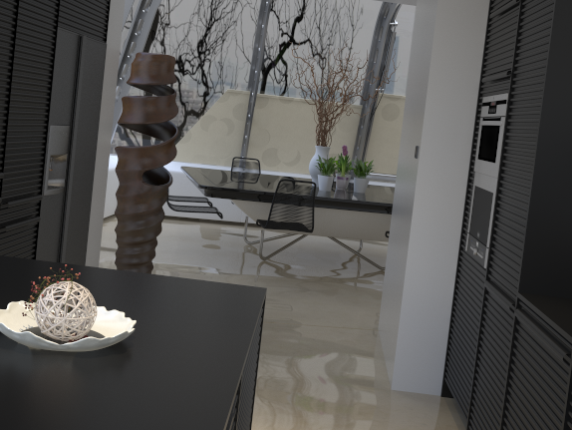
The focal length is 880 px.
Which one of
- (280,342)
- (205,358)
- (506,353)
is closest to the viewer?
(205,358)

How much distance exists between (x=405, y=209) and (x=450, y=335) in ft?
2.82

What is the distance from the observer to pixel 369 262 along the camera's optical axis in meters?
9.23

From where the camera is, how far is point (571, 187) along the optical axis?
3.44 m

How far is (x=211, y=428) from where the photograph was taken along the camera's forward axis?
161cm

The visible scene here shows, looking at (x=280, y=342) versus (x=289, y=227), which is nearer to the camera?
(x=280, y=342)

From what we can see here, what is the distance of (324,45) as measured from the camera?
450 inches

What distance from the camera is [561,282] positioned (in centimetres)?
348

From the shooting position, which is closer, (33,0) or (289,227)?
(33,0)

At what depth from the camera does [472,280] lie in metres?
4.45

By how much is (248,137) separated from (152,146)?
479 centimetres

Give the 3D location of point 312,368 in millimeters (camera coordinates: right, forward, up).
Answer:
(152, 5223, -894)

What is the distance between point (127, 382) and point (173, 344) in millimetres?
334

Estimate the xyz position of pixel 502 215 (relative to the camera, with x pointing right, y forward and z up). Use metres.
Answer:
(0.96, 3.95, 0.00)

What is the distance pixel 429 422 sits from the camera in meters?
4.51

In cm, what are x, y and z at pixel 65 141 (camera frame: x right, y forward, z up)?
(-130, 515, 43)

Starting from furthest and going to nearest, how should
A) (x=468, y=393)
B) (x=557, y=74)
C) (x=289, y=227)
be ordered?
(x=289, y=227) → (x=468, y=393) → (x=557, y=74)

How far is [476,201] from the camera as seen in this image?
4557mm

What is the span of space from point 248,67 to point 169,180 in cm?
473

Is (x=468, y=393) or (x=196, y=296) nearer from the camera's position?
(x=196, y=296)

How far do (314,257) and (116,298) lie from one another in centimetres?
699

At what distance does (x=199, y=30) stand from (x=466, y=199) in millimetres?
6959

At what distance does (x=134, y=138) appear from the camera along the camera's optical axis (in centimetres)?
1153
